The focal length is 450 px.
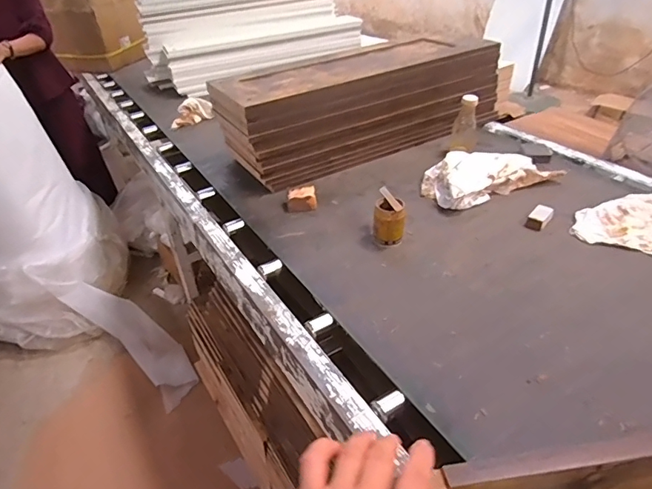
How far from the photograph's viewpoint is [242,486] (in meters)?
1.404

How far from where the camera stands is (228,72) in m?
2.007

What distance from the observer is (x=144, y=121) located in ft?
6.020

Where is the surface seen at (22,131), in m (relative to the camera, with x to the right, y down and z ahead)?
(-1.238, -0.461, 1.745)

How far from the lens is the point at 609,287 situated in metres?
0.868

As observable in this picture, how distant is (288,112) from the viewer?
3.781 feet

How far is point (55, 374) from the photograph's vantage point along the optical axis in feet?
6.100

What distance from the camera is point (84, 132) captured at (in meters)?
2.441

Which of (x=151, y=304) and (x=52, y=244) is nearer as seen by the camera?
(x=52, y=244)

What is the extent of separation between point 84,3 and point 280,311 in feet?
7.760

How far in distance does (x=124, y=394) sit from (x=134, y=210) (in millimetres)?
1005

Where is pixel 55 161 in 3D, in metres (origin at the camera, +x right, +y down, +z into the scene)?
(-1.226, -0.374, 1.945)

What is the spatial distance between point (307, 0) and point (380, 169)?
4.238 feet

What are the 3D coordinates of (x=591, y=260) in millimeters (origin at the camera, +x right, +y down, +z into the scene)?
(540, 33, 951)

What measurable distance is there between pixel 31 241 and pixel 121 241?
0.517 m

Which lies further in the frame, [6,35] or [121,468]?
[6,35]

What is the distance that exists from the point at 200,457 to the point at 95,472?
1.126 ft

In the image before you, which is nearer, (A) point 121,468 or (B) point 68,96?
(A) point 121,468

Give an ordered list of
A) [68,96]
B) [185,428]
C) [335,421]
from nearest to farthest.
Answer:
[335,421] → [185,428] → [68,96]

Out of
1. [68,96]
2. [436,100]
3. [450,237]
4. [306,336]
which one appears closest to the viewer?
[306,336]

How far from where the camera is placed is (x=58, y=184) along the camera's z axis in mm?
1951

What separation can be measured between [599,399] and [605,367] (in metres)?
0.069

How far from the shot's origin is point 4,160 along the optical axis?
164.8 centimetres
